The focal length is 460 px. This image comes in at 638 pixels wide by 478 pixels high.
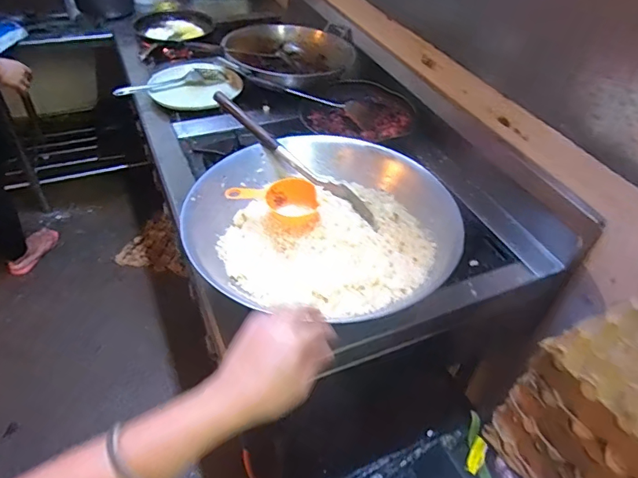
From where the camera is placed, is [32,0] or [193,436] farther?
[32,0]

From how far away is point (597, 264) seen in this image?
2.893ft

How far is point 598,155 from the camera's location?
2.707 ft

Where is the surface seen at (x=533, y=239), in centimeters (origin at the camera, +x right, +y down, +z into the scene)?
(44.4, 0.2, 95.5)

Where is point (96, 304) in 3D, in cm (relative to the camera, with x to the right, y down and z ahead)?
(-82.6, 24.2, 170.9)

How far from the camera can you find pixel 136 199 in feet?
6.796

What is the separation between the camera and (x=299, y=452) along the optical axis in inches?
48.47

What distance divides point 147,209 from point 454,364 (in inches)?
59.42

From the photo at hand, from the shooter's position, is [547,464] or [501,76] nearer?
[547,464]

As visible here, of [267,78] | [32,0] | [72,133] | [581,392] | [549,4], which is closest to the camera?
[581,392]

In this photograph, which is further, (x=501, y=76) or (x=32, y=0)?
(x=32, y=0)

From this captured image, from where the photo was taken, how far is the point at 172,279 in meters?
1.938

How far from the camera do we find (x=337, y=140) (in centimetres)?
95.6

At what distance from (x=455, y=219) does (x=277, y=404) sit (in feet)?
1.642

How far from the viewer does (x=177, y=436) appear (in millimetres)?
383

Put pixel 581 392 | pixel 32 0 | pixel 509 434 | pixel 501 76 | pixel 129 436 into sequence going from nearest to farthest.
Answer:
1. pixel 129 436
2. pixel 581 392
3. pixel 509 434
4. pixel 501 76
5. pixel 32 0

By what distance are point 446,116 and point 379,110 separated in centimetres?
18.4

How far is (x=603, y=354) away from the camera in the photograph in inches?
23.13

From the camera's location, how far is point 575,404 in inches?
23.14

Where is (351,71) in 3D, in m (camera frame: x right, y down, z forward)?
(0.098, -0.500, 1.375)

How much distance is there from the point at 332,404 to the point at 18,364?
1.069 meters

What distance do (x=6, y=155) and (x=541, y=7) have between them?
6.501 ft

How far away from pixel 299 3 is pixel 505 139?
3.618ft
